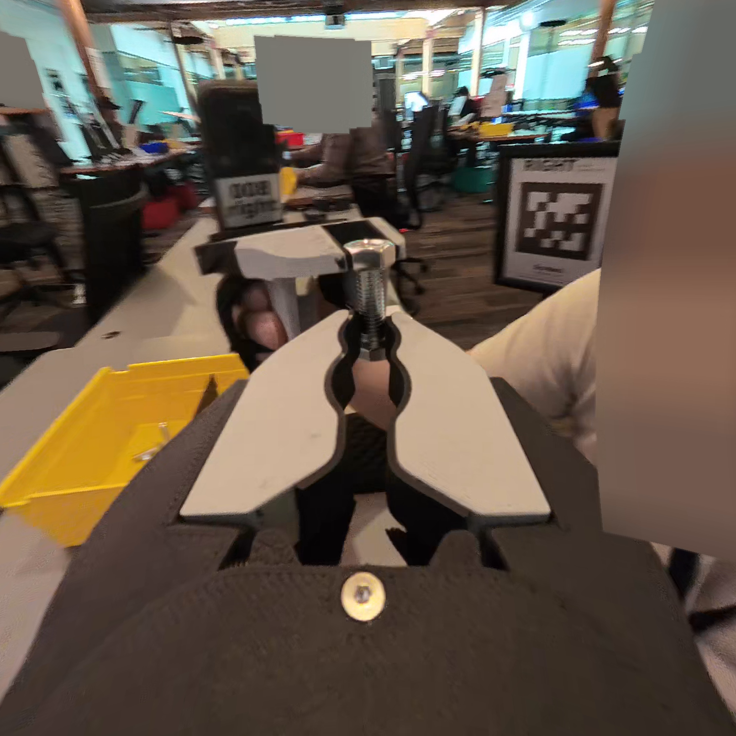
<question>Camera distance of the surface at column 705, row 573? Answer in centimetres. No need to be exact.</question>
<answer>The surface at column 705, row 573 sits about 28 centimetres away.</answer>
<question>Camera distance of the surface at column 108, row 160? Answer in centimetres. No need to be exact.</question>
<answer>The surface at column 108, row 160 sits about 351 centimetres away.</answer>
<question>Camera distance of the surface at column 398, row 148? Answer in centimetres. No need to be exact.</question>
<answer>The surface at column 398, row 148 sits about 174 centimetres away.</answer>
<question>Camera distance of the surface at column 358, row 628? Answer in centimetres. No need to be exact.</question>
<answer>The surface at column 358, row 628 sits about 5 centimetres away.</answer>
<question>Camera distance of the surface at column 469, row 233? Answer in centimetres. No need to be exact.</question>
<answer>The surface at column 469, row 233 sits about 342 centimetres away.</answer>
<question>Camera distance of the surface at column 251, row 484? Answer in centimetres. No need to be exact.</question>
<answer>The surface at column 251, row 484 sits about 7 centimetres away.</answer>
